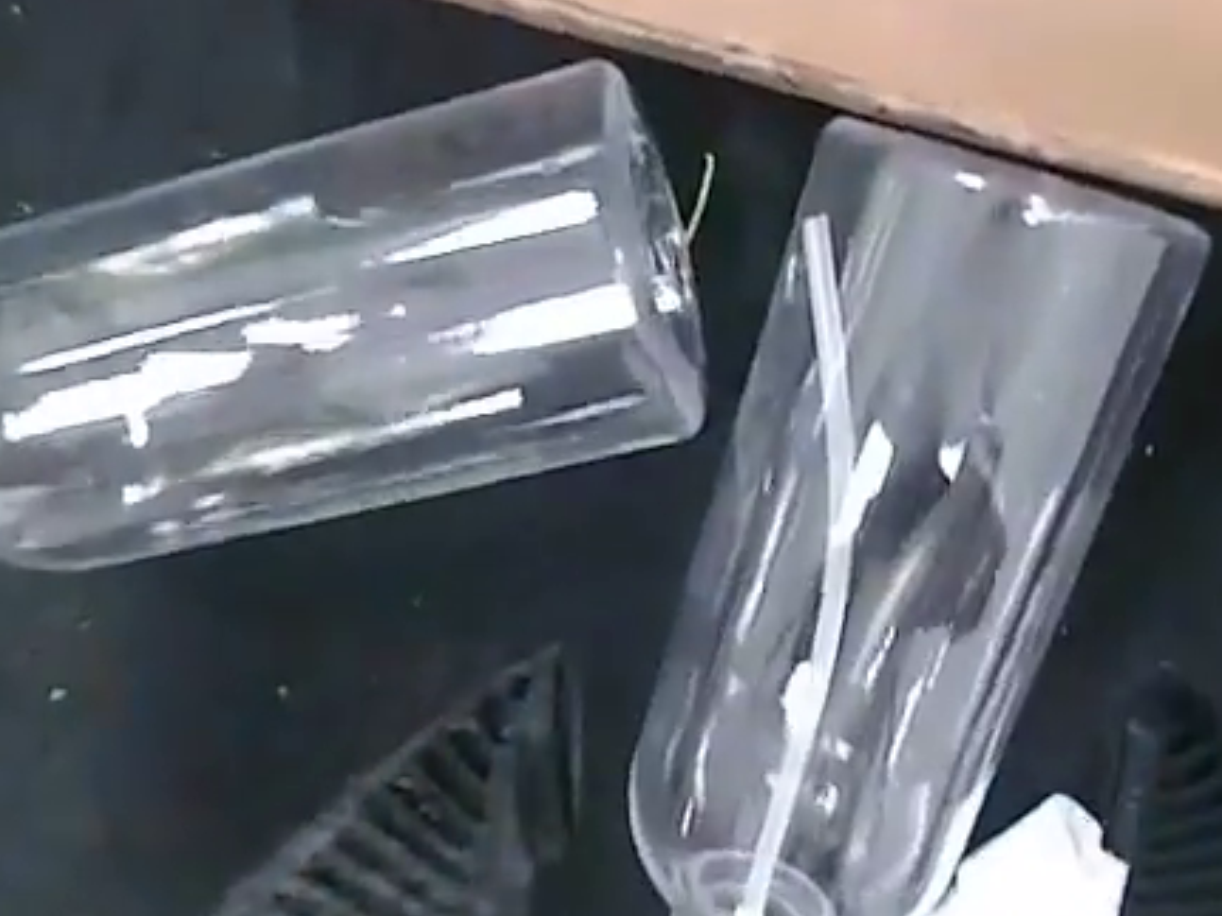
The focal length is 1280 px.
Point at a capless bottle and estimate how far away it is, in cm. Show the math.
Position in the image: (301, 350)
Edge pixels: (204, 170), (287, 526)
Size in pixels = √((287 - 204)² + (526 - 170)²) = 366 px
True size ≈ 4.1 cm
Depth = focal length × true size / size in pixels = 1280 × 4.1 / 366 = 14.3 cm
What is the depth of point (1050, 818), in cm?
16.6
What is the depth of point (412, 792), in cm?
11.2
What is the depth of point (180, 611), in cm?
18.8
